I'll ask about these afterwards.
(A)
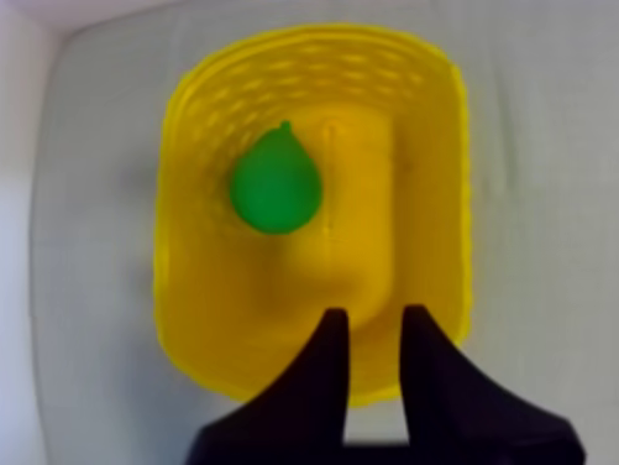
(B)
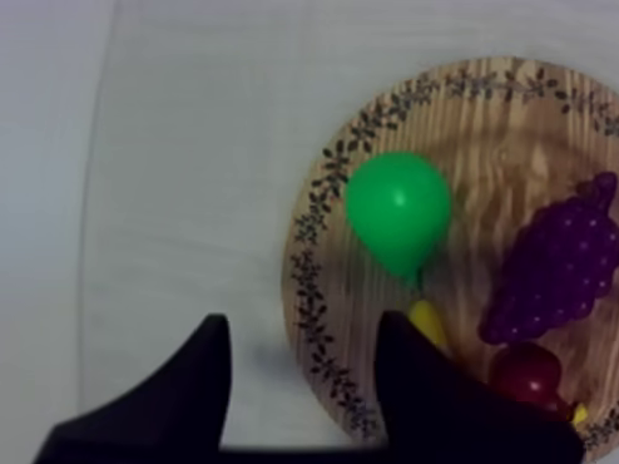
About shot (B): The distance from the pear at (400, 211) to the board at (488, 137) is 10 cm.
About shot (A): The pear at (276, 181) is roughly 6 cm across.
